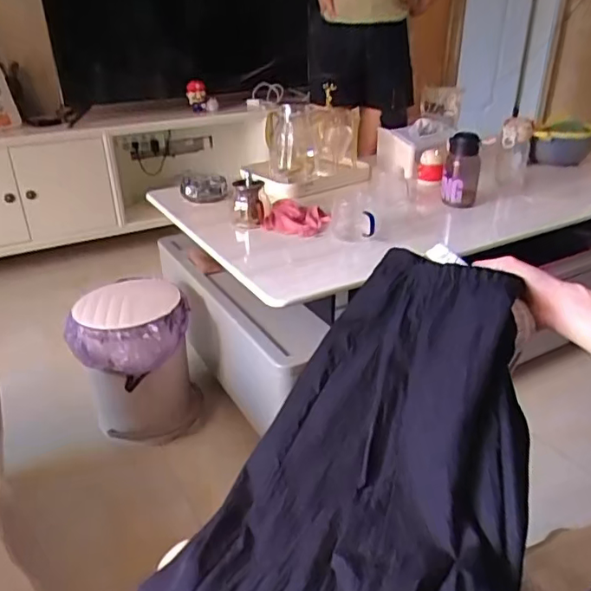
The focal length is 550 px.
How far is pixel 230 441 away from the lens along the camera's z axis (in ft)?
4.436

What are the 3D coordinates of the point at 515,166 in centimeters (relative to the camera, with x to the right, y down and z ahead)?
(64.5, -37.8, 160.9)

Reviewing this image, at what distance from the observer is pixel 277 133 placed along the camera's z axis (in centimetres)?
164.2

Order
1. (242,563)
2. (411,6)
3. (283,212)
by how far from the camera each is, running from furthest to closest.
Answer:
(411,6) > (283,212) > (242,563)

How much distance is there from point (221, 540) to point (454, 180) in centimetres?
114.5

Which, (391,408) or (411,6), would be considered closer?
(391,408)

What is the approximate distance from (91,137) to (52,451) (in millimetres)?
1546

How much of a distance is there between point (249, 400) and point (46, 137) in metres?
1.635

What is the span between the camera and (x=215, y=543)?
0.508 metres

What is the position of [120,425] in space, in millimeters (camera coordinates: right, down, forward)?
(-419, 311, 1308)

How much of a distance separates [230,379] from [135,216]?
1.292 metres

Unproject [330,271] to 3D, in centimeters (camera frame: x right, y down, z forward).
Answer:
(7.0, -4.8, 109.5)

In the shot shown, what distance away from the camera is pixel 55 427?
1.542 meters

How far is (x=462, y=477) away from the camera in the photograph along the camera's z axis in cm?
48.8

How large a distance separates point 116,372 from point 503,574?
94.1 cm

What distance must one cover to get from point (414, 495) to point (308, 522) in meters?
0.102

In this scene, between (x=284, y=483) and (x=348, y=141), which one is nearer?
(x=284, y=483)

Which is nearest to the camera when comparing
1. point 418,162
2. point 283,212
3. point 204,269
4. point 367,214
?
point 367,214

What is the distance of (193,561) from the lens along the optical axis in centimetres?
49.7

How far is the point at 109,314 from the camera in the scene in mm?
1308

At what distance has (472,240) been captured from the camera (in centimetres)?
146.0

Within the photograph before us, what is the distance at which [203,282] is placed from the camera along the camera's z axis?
135.8 centimetres

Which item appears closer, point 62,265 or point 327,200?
point 327,200
